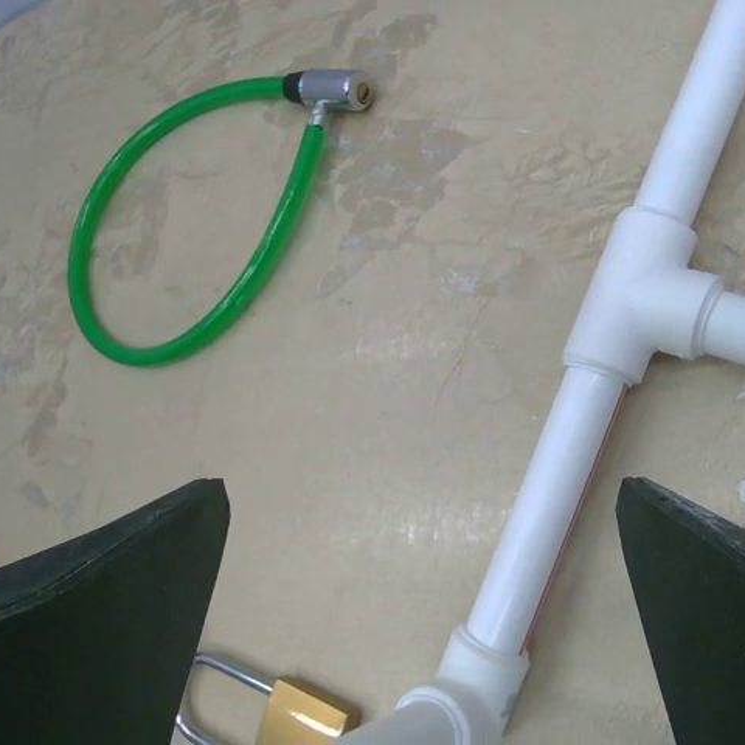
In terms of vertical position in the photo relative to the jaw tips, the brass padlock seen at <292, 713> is further down.
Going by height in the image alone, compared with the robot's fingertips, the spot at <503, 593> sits lower.
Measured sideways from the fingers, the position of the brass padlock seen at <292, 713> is 61mm left.
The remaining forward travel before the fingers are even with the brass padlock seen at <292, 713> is 21mm.
